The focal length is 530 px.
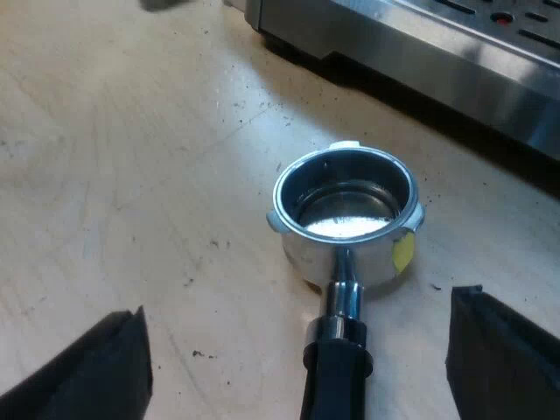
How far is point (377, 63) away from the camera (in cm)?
29.1

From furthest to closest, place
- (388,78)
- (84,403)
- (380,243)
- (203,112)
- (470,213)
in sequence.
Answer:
(203,112)
(388,78)
(470,213)
(380,243)
(84,403)

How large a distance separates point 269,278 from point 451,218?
0.092m

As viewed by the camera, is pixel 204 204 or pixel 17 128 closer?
pixel 204 204

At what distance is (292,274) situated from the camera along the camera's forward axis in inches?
9.56

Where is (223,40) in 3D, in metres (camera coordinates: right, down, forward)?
(-0.045, -0.125, 0.376)

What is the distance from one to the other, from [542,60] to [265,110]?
15.1 cm

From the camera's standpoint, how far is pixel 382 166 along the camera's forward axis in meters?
0.233

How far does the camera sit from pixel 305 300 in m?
0.233

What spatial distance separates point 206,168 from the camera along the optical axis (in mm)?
294

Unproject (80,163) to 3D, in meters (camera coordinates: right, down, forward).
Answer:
(-0.118, -0.032, 0.305)

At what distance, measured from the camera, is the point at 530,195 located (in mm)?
260

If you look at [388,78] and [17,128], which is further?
[17,128]

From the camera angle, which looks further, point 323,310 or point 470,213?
point 470,213

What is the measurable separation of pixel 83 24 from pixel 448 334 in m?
0.350

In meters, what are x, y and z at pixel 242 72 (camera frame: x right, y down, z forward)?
(-0.029, -0.096, 0.349)

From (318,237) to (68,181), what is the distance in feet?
0.540

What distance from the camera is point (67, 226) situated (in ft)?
0.901

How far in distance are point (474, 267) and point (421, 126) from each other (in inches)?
3.83

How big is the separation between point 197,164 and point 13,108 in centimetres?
14.0

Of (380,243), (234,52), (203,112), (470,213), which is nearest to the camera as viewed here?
(380,243)

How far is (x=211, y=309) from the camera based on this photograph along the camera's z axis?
0.235m

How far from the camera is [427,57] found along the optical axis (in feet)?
0.873
